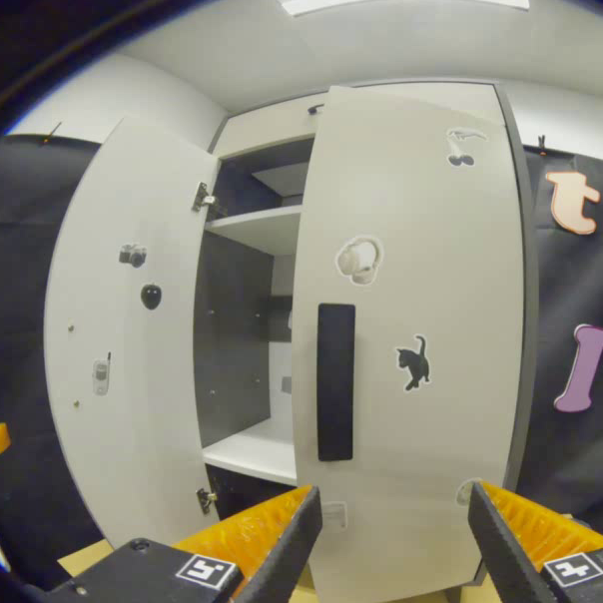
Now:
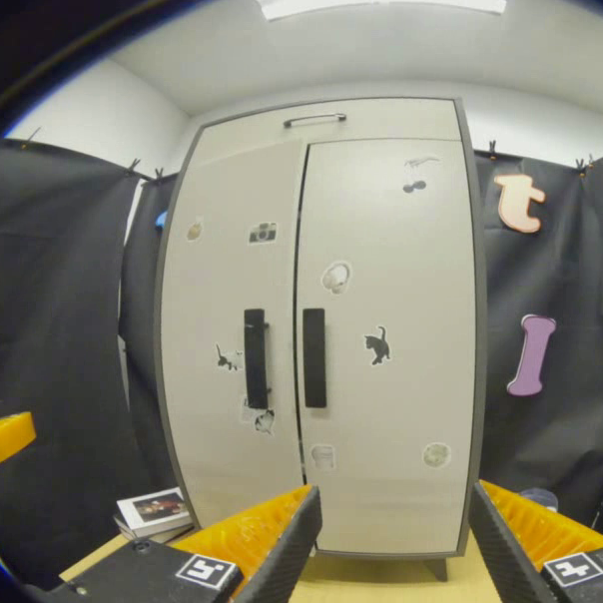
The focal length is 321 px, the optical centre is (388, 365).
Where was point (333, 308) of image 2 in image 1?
[366, 307]
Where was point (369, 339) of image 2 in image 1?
[405, 354]
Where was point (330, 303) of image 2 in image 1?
[361, 299]
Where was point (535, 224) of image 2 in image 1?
[590, 225]
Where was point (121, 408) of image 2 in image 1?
hidden
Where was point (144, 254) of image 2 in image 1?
hidden
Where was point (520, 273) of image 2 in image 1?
[575, 278]
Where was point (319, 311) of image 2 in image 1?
[349, 308]
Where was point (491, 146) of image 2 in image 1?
[540, 141]
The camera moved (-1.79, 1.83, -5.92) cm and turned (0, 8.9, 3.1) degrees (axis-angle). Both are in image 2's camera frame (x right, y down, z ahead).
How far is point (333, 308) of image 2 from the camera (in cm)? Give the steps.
In image 1: (366, 307)
Lens distortion: too large to triangulate
Depth by eye: about 43.6 cm
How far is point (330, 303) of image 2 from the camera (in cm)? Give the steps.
In image 1: (361, 299)
Lens distortion: too large to triangulate
Depth by eye: about 43.6 cm
